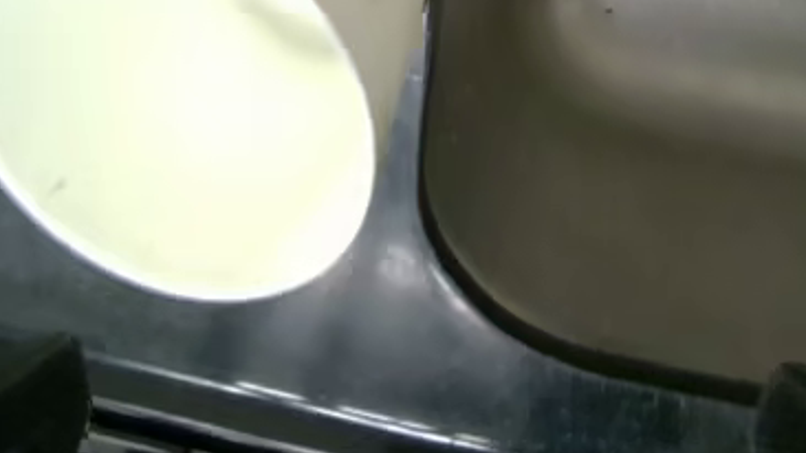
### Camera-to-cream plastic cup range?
14.7 centimeters, roughly.

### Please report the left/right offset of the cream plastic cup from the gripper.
For the cream plastic cup: 5.3 centimeters left.

